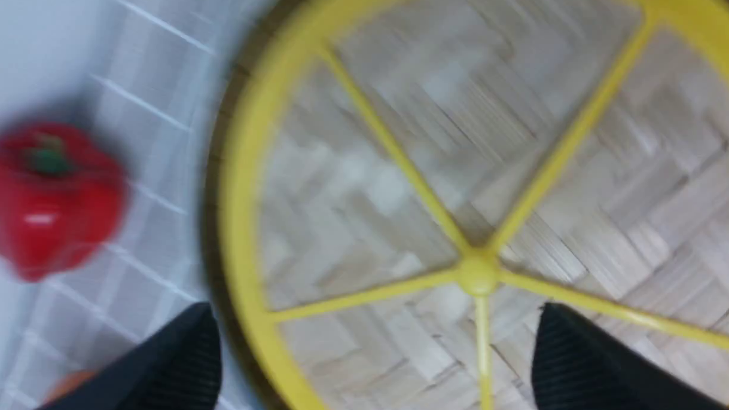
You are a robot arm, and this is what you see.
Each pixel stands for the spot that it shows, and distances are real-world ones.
the spot at pixel (x=533, y=250) to the spot at pixel (x=324, y=109) dist = 0.09 meters
the spot at pixel (x=173, y=181) depth (from camera) = 0.31 meters
sensor-to-spot at pixel (x=670, y=318) distance = 0.18 meters
the spot at pixel (x=533, y=250) z-depth = 0.19 meters
the spot at pixel (x=17, y=174) distance to camera = 0.27 meters
depth to the spot at pixel (x=664, y=358) = 0.18 meters
the spot at pixel (x=526, y=216)–the spot at pixel (x=670, y=318) distance = 0.06 meters
depth reading for the spot at pixel (x=526, y=216) = 0.19 meters
